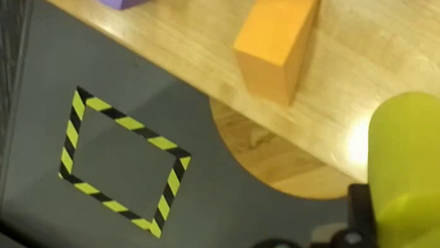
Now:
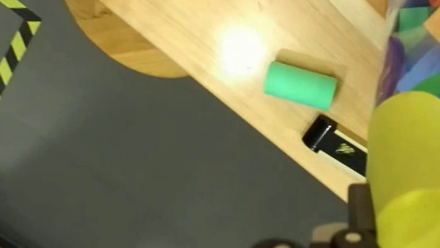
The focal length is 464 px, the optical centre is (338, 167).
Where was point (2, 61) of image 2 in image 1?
[160, 198]
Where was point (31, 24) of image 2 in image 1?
[182, 160]
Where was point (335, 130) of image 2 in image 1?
out of view
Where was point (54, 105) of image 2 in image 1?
[207, 232]
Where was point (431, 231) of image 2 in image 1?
moved
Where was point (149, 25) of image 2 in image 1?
[346, 156]
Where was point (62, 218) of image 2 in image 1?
out of view
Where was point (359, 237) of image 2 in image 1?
on the gripper
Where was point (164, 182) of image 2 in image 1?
out of view
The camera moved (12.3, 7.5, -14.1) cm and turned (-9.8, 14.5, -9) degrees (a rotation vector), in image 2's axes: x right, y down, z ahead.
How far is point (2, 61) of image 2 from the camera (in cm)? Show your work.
Same point in image 1: (160, 198)
Lens distortion: small
Corrected for the turn = (160, 198) rotated by (9.8, -14.5, 9) degrees = (8, 74)
Disparity in y = 74 - 61 = 13 px
Pixels from centre = 74 - 167 = -93 px
Depth = (focal length · move down - pixels from centre · move ahead) / disparity = (464 · 7.5 - (-93) · (-14.1)) / 13 = (3480 - 1311.3) / 13 = 2168.7 / 13 = 166.8 cm
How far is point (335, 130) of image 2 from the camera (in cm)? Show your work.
Same point in image 1: out of view, so can't triangulate
Depth ≈ 54.1 cm
